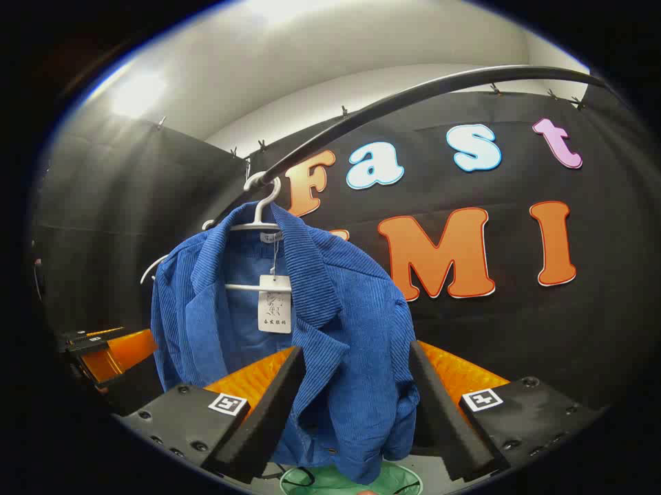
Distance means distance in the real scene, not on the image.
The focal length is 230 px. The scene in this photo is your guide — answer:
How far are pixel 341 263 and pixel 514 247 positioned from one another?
1.996 ft

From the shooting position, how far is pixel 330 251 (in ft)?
1.021

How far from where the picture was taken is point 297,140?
1.120m

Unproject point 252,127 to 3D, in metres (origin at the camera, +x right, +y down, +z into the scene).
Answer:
(-0.854, -1.419, 1.899)

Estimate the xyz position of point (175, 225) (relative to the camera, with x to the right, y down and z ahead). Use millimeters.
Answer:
(-746, -121, 862)

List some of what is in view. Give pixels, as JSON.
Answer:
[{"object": "green laundry hamper", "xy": [330, 482]}]

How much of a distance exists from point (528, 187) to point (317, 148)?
73.6cm

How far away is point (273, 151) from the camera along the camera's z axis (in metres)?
1.221

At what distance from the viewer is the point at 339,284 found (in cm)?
29.4

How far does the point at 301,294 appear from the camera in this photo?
10.48 inches

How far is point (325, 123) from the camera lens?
103.8cm

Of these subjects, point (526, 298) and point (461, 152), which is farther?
point (461, 152)

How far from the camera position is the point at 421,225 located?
708mm

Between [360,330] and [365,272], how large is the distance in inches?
3.57

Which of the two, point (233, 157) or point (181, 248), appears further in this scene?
point (233, 157)

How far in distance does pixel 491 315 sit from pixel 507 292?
101mm

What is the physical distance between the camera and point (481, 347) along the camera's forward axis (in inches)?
21.32

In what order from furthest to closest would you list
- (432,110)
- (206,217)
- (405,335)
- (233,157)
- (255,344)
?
(233,157)
(206,217)
(432,110)
(255,344)
(405,335)
